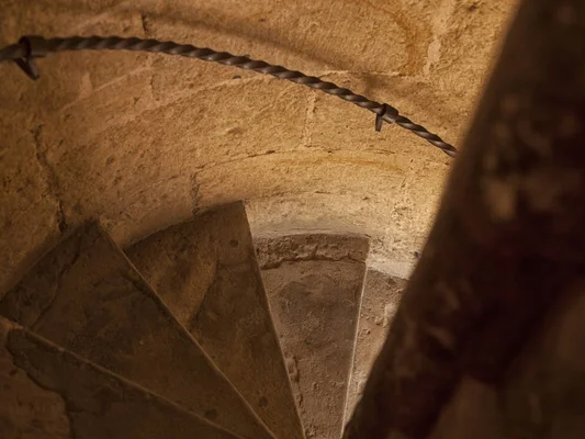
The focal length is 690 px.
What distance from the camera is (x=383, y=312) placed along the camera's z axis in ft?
11.4

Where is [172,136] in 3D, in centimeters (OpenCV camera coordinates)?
(-39, -27, 222)

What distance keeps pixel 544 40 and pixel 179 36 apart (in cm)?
133

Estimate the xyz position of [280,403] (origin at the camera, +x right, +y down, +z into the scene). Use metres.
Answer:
(-0.04, 0.65, 2.42)

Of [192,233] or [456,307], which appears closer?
[456,307]

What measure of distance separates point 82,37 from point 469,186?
110cm

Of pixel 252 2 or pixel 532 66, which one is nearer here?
pixel 532 66

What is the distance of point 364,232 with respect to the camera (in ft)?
10.6

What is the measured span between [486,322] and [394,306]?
261 cm

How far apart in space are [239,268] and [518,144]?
76.7 inches

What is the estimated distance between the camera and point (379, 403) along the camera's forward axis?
3.71 ft

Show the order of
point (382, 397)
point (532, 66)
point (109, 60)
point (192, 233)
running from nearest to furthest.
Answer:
point (532, 66) → point (382, 397) → point (109, 60) → point (192, 233)

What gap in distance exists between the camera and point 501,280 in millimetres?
849

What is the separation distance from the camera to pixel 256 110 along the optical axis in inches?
89.6

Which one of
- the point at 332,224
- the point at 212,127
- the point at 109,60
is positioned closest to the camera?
the point at 109,60

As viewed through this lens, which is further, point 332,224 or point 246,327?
point 332,224

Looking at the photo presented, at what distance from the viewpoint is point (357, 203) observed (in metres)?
2.98

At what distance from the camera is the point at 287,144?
97.7 inches

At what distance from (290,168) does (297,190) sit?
218 millimetres

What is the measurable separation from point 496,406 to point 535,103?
406mm

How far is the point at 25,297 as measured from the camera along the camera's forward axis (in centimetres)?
206

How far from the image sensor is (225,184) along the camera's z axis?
8.59 ft

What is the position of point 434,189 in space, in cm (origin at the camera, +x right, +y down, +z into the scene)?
(58, -12, 280)
